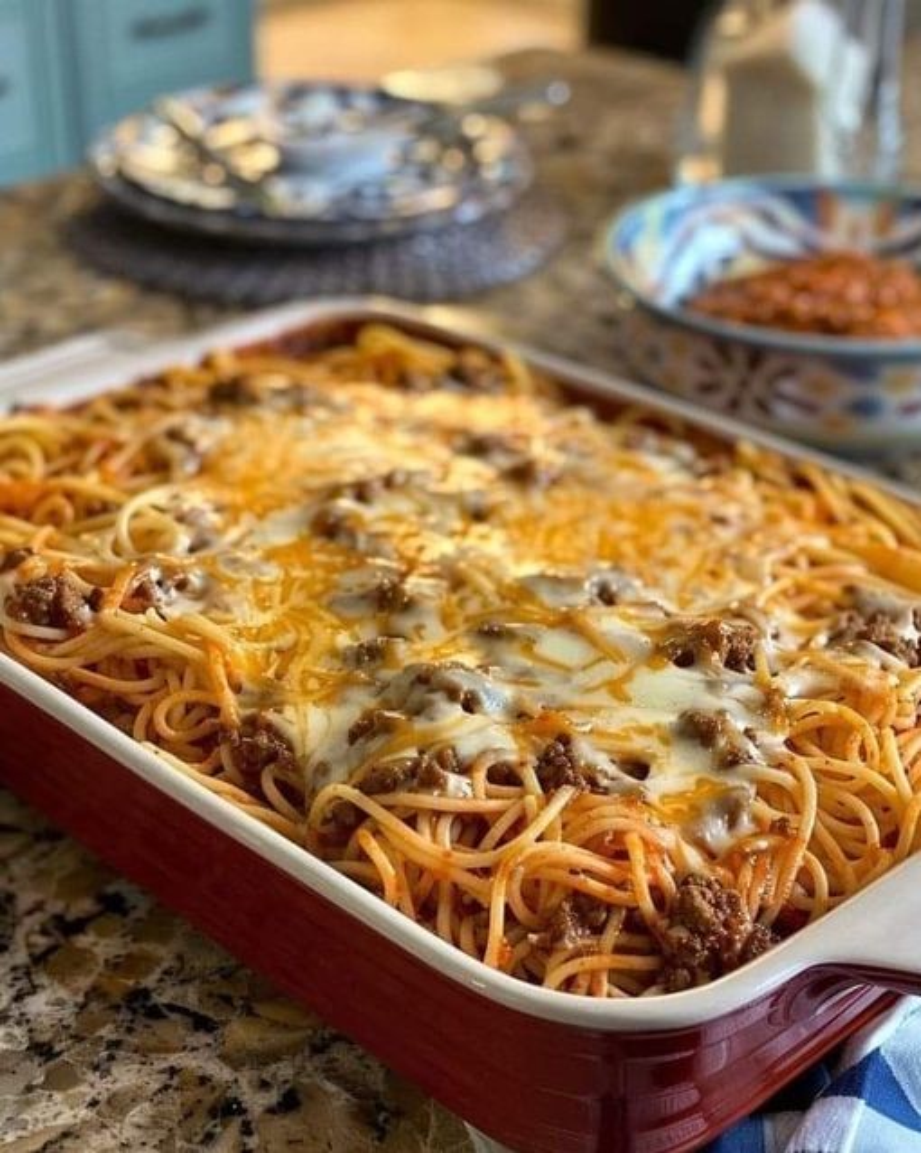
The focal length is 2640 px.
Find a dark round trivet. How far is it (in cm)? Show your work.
Location: (324, 268)
Opposite edges: (89, 261), (558, 243)
Apparent size = √((558 - 89)² + (261 - 243)²) = 469 px
Actual size ≈ 24.5 cm
Depth = focal length · actual size / apparent size = 2640 · 24.5 / 469 = 137.9 cm
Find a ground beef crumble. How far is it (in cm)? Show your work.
Location: (708, 935)
Opposite edges: (667, 989), (737, 893)
Apparent size = √((737 - 667)² + (989 - 893)²) = 119 px
Actual size ≈ 3.9 cm
Depth = focal length · actual size / apparent size = 2640 · 3.9 / 119 = 86.5 cm
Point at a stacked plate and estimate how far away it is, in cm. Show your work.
Location: (307, 163)
Opposite edges: (91, 159), (528, 167)
Apparent size = √((528 - 91)² + (167 - 159)²) = 437 px
Actual size ≈ 23.4 cm
Depth = focal length · actual size / apparent size = 2640 · 23.4 / 437 = 141.4 cm
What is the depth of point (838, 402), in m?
1.17
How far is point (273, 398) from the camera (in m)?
1.14
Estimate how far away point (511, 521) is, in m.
1.05
